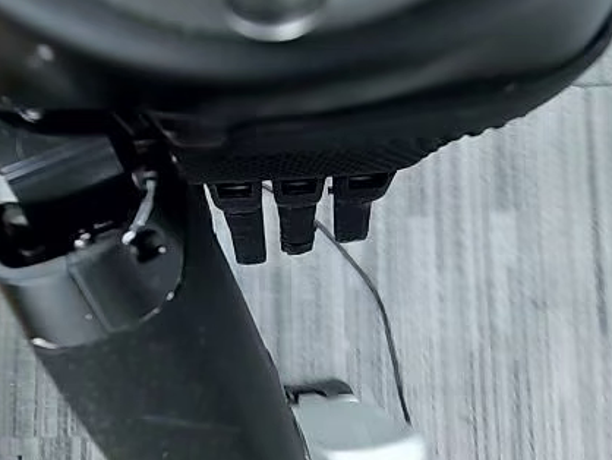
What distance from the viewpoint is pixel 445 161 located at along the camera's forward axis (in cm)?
64.3

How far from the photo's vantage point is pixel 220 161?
2.61 inches

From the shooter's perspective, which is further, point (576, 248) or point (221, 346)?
point (576, 248)

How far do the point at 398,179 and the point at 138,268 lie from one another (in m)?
0.601

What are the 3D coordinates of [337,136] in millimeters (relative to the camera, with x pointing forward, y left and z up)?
(64, -4, 12)

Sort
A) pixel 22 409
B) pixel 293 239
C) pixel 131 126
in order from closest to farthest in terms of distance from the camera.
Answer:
pixel 131 126 → pixel 293 239 → pixel 22 409

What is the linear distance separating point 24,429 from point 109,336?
0.653 meters

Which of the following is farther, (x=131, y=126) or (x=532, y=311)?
(x=532, y=311)

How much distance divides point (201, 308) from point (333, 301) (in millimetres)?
538

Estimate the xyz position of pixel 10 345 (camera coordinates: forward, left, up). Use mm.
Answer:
(563, 414, -159)

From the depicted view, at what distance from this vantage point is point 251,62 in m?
0.050

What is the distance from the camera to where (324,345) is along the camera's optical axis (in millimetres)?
583

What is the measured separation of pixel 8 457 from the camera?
53.0cm

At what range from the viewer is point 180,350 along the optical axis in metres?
0.065

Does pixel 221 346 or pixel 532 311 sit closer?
pixel 221 346

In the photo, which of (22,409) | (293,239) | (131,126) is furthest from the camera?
(22,409)

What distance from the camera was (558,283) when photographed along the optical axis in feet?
1.990

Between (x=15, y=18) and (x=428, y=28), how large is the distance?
0.134 ft

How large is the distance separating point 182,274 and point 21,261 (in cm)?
2.2

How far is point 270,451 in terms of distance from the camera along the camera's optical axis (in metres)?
0.083

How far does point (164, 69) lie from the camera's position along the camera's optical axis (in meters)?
0.048

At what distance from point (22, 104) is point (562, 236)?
2.224 feet

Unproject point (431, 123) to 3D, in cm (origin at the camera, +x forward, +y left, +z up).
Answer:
(6.4, -1.6, 1.4)
